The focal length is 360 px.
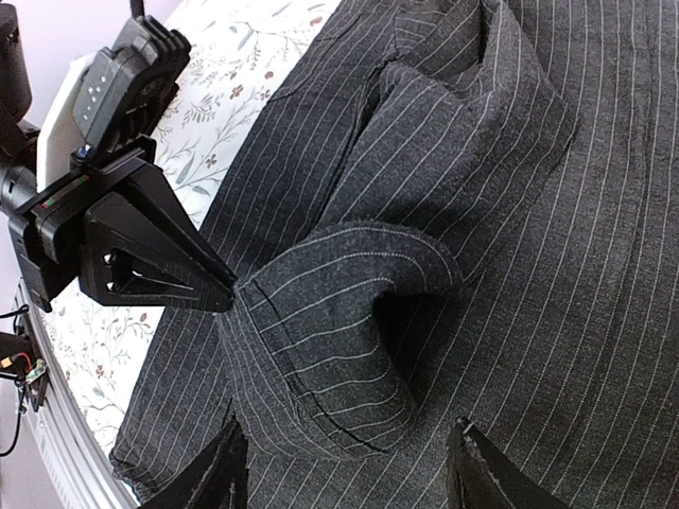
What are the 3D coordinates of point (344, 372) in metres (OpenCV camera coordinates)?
(0.001, 0.047, 0.137)

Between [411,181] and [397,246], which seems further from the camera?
[411,181]

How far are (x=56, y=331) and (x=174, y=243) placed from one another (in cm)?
39.0

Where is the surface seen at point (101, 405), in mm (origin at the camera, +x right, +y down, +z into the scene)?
(-239, 152, 282)

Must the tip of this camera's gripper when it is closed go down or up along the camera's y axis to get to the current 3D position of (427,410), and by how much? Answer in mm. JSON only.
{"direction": "down", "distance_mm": 24}

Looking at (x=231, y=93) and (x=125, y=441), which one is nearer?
(x=125, y=441)

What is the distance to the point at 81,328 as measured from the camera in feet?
1.10

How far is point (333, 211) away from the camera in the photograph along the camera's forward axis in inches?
6.54

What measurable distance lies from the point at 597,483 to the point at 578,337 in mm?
71

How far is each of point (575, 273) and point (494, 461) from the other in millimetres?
117

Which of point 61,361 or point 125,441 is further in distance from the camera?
point 61,361

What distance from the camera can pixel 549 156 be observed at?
0.543ft

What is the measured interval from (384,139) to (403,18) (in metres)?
0.15

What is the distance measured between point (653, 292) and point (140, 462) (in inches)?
13.91

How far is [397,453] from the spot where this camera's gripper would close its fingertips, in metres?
0.08

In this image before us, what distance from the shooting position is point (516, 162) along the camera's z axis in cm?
16.3

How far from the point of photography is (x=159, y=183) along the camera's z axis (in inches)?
6.51

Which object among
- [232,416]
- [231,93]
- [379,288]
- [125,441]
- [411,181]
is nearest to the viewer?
[379,288]

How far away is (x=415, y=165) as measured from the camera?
156mm

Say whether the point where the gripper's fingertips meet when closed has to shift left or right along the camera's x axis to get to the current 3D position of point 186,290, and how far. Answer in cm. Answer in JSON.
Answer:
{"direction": "left", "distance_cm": 7.9}

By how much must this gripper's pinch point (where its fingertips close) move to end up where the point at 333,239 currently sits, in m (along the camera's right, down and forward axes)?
(-0.004, -0.057, 0.039)

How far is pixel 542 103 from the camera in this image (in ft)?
0.50

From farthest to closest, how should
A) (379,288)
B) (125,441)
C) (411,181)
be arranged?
(125,441)
(411,181)
(379,288)

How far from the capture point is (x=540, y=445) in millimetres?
130

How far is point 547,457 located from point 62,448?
0.49 meters

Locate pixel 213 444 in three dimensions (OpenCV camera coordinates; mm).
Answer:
(-31, 47, 77)

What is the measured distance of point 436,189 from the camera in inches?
6.15
